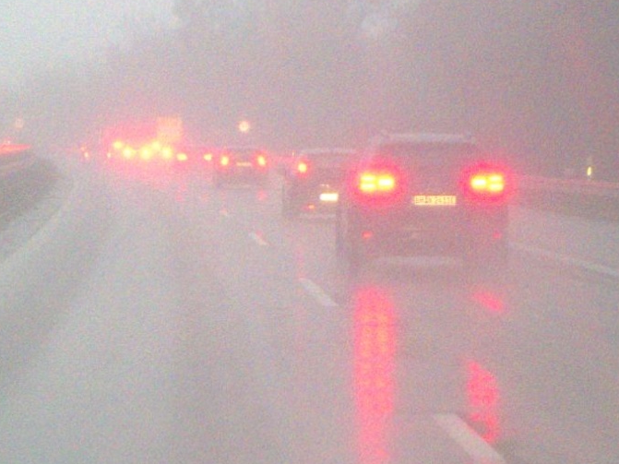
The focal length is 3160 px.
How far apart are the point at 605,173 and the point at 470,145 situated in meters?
35.7

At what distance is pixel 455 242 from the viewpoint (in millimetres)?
35197

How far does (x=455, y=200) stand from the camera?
35141mm

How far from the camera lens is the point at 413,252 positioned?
1383 inches

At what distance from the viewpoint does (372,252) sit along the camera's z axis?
3505cm

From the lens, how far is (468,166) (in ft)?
115

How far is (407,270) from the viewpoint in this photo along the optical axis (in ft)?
116

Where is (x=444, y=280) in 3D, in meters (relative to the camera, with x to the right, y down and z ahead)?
(1.50, 0.53, 35.20)

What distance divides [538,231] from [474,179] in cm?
95

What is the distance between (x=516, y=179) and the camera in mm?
35125

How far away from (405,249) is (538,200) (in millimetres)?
1577

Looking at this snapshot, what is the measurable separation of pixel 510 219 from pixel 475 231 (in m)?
0.42

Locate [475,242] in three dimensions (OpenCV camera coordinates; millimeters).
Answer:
(1854, 116, 35239)

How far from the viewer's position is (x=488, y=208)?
35.2m

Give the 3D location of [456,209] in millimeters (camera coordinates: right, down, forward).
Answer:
(1624, -240, 35125)

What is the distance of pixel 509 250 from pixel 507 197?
596 millimetres

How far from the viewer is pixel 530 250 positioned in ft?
116
